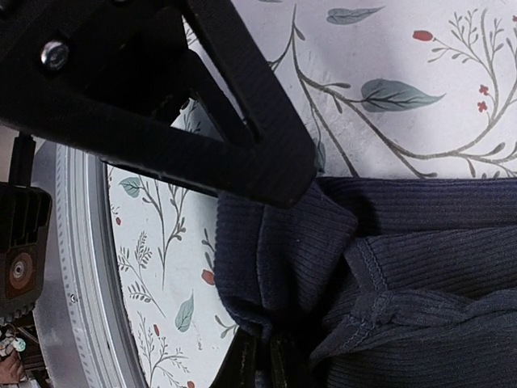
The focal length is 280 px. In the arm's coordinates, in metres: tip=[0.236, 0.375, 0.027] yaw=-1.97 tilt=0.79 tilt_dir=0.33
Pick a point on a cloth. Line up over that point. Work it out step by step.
Cloth: at (388, 276)
Going straight down, the gripper lands at: (287, 318)
Error right in the image ≈ 0.044 m
Error up in the image ≈ 0.023 m
Image right, in the arm's axes = (cos(yaw), sin(yaw)) = (cos(-1.97), sin(-1.97)) = (-0.389, -0.921)
Image up, in the arm's axes = (-sin(yaw), cos(yaw)) = (0.921, -0.389)
Move = error right * image right + error up * image up = 0.044 * (-0.389, -0.921) + 0.023 * (0.921, -0.389) = (0.004, -0.049) m
Target = tip + move = (0.236, 0.375) + (0.004, -0.049) = (0.240, 0.326) m
Distance to move = sqrt(0.004^2 + (-0.049)^2) = 0.049 m
Already lined up (within 0.02 m)? 0.049 >= 0.02, so no
